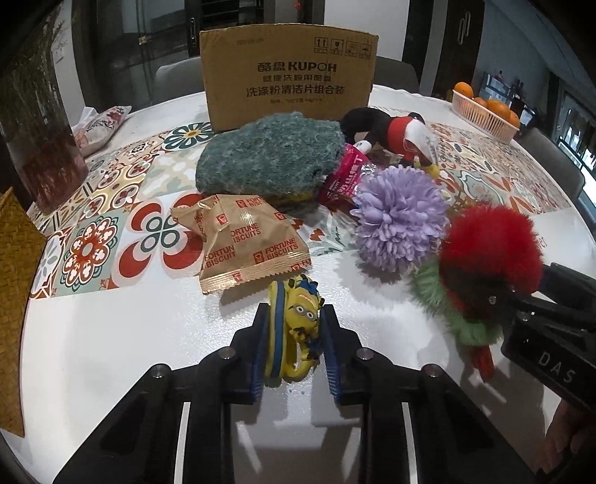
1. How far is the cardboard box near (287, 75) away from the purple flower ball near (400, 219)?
roughly 24.9 cm
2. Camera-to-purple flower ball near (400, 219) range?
roughly 10.5 cm
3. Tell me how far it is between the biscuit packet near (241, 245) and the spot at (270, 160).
roughly 7.3 cm
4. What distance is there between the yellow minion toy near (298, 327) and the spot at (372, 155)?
roughly 22.7 cm
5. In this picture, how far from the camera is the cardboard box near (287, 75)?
roughly 22.6 cm
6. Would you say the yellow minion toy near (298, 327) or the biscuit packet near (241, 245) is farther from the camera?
the biscuit packet
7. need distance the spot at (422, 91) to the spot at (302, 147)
roughly 318.5 cm
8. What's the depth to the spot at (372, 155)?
roughly 24.2 cm
